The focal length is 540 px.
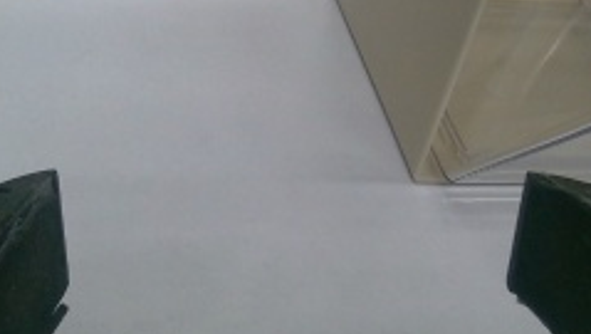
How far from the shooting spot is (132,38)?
221mm

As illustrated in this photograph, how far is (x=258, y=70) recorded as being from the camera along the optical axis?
0.222m

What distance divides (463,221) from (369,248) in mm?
38

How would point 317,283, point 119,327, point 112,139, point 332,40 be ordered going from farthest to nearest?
point 332,40 → point 112,139 → point 317,283 → point 119,327

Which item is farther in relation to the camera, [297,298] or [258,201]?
[258,201]

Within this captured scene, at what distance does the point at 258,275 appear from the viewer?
156 millimetres

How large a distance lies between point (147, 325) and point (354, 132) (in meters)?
0.109

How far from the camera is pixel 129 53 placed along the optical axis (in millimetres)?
214

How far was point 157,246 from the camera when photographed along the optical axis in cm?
15.5

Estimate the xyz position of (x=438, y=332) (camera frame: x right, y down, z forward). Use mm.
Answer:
(40, 47, 156)

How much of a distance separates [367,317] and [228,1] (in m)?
0.164

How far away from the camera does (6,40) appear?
203mm

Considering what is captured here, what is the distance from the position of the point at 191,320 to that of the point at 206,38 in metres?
0.132

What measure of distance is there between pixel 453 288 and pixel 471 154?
56 millimetres

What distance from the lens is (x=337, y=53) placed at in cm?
24.2

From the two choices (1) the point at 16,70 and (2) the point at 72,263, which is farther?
(1) the point at 16,70

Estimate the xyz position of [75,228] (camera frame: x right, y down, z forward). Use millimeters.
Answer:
(-66, 18, 153)

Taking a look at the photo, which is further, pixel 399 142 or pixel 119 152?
pixel 399 142

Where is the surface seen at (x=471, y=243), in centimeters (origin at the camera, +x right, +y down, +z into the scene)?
(5.7, 2.5, 18.3)

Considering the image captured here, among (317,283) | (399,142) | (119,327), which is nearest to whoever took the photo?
(119,327)

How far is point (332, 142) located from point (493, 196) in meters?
0.060

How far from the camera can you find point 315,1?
10.56 inches

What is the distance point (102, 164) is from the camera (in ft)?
0.564
